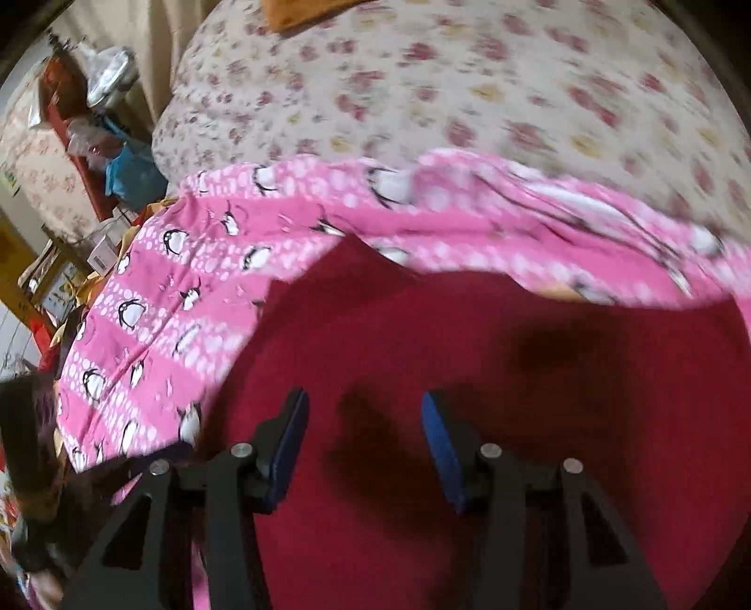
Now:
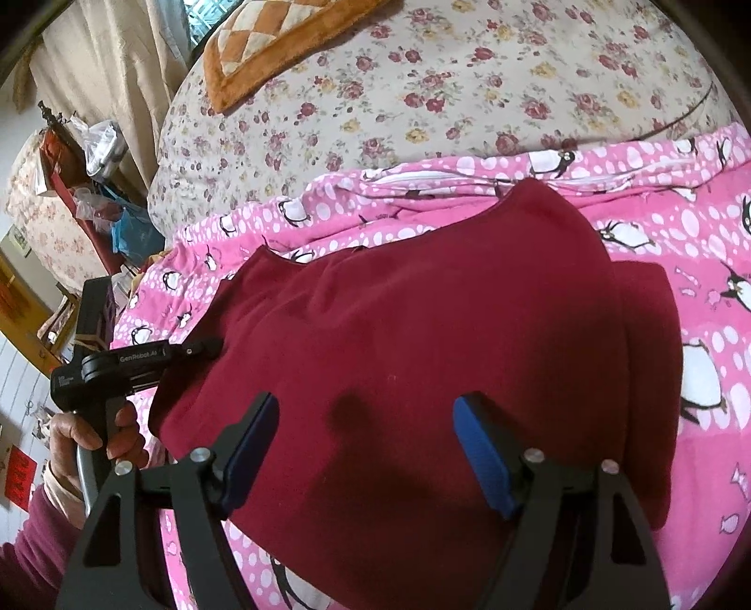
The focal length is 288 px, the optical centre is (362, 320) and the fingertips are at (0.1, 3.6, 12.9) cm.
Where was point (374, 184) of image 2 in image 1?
[527, 189]
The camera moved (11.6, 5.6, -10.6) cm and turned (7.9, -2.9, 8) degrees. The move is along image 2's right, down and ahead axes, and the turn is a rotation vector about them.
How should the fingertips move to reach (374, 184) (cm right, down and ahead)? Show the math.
Match in image 1: (527, 189)
Lens distortion: too large to triangulate
Estimated depth ≈ 30.3 cm
Right of the camera ≈ 1.3 cm
Down from the camera ≈ -15.6 cm
Offset = (right, down, depth) - fingertips = (1.3, -15.6, 30.3) - (0.1, 3.6, 12.9) = (1.2, -19.2, 17.4) cm
Between the fingers? no
